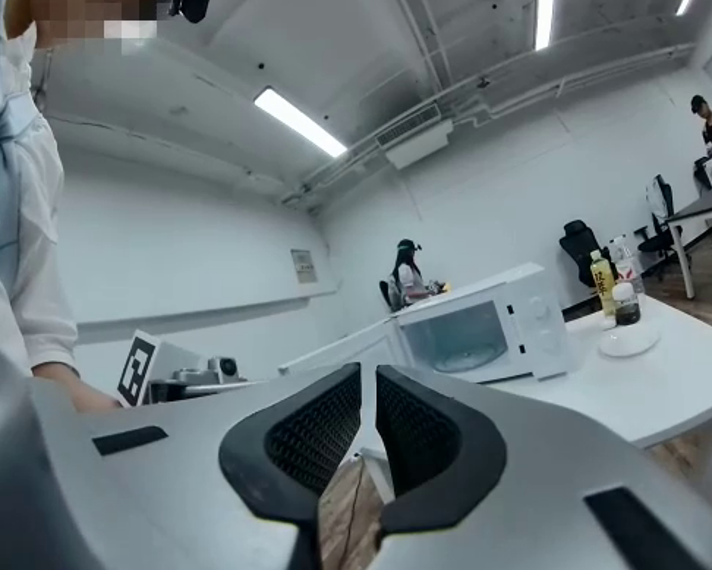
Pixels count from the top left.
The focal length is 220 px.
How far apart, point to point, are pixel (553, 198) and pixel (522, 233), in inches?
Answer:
25.2
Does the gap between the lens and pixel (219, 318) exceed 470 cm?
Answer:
nope
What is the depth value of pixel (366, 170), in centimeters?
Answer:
317.0
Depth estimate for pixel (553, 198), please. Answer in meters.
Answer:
2.091
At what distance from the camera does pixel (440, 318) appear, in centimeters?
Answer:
82.5
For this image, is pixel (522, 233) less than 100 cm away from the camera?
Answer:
nope
